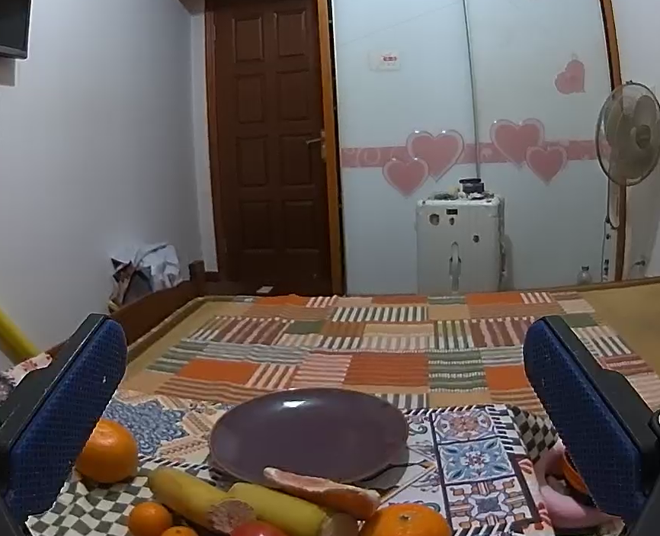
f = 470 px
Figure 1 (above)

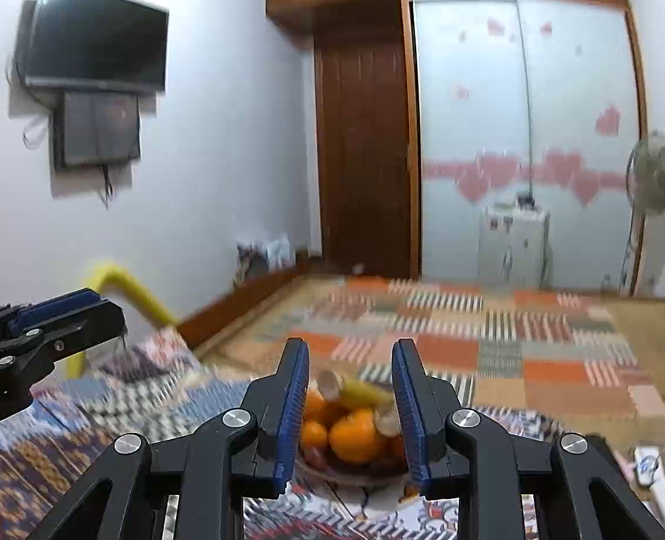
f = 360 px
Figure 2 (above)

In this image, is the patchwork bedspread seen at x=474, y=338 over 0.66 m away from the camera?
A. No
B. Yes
B.
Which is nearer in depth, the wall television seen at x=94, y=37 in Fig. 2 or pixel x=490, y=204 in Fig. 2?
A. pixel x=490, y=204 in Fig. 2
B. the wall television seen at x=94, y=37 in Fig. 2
B.
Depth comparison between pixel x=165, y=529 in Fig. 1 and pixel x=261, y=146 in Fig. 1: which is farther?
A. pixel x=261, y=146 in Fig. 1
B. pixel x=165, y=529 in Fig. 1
A.
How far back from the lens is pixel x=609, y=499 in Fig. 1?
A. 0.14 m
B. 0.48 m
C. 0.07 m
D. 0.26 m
C.
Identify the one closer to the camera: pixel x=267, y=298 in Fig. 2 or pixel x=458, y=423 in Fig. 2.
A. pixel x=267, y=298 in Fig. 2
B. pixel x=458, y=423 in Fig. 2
B.
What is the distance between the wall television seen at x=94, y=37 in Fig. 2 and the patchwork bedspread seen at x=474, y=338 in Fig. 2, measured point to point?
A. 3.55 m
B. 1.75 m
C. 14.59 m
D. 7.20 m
B.
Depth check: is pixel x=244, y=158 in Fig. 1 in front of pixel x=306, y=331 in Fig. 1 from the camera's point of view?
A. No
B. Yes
A.
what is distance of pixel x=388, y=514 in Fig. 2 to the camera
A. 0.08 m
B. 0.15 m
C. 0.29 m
C.
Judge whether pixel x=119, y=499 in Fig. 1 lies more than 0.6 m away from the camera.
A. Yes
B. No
B.
